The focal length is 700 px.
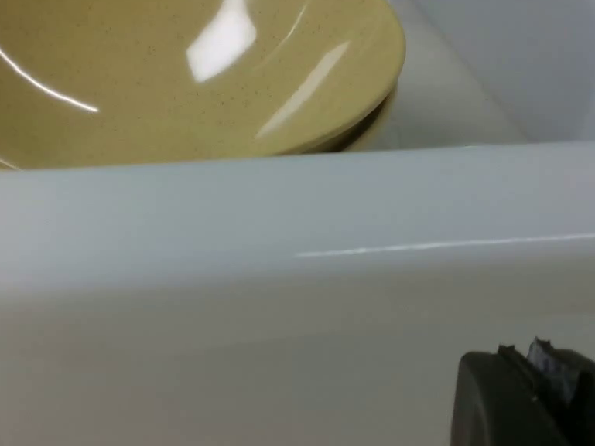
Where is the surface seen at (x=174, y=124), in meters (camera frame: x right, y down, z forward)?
(-0.065, -0.052, 0.366)

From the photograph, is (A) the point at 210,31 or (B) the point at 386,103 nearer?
(B) the point at 386,103

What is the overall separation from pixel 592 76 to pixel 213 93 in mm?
199

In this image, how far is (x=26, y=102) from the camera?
340 millimetres

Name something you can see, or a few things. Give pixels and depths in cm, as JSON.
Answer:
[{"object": "yellow bowls", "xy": [108, 56], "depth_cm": 37.0}]

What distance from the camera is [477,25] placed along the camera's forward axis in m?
0.495

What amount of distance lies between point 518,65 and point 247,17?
7.01 inches

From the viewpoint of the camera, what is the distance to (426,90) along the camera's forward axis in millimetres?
467

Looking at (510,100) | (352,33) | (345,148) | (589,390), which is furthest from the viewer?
(510,100)

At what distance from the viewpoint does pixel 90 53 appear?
14.39 inches

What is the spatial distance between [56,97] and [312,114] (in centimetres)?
13.4

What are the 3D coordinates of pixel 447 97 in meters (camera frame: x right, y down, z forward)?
(0.097, -0.082, 0.461)

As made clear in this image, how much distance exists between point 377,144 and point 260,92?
0.277 ft

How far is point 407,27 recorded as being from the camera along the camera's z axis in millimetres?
545

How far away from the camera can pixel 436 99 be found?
0.459 meters

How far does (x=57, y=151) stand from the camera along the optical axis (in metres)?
0.336

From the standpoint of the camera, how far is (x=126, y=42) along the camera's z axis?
0.374 m

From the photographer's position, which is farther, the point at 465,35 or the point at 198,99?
the point at 465,35
